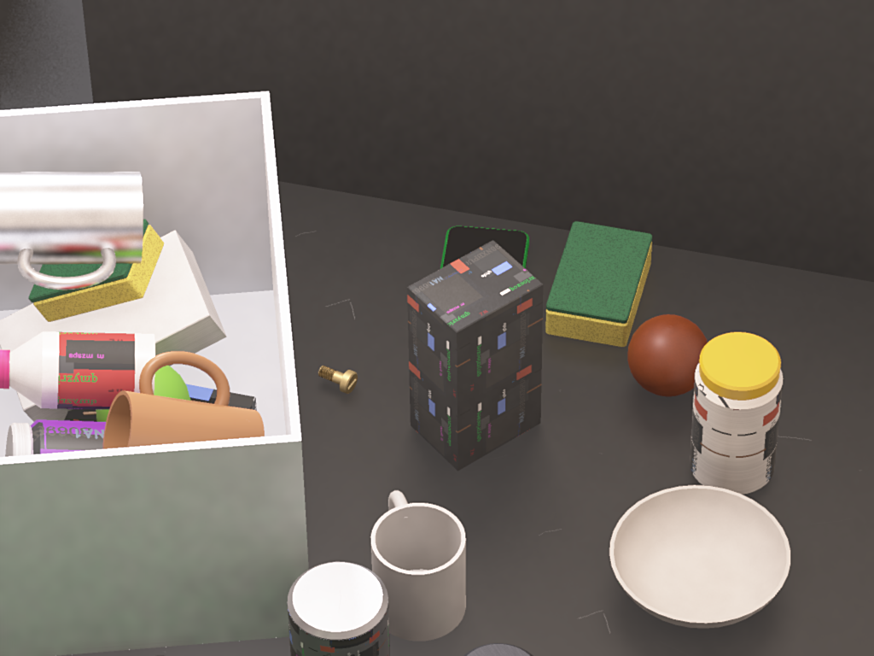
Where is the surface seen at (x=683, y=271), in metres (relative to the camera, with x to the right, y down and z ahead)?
(0.209, -0.048, 2.868)

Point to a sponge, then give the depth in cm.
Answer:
(598, 284), 281.0 cm

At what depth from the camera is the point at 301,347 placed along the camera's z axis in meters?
2.81

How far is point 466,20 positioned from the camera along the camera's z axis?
309.5 cm

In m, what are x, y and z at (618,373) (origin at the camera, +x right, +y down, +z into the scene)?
(0.149, 0.038, 2.785)

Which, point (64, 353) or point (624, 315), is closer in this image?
point (64, 353)

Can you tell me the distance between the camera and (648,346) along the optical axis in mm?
2726

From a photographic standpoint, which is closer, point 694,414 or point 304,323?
point 694,414

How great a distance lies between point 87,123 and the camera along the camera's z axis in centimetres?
270.0

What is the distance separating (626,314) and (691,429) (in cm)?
14.7

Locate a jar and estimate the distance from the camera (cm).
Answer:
(736,412), 261.5 cm

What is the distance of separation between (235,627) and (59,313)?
12.51 inches

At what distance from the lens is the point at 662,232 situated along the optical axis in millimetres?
3221

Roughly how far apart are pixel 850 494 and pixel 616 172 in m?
0.59

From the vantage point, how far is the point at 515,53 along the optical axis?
3108 mm

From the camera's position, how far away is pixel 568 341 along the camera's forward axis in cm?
281.2

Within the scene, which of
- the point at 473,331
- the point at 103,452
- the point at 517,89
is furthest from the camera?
the point at 517,89

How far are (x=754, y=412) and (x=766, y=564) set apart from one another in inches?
4.63

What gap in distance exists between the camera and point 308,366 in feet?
9.17
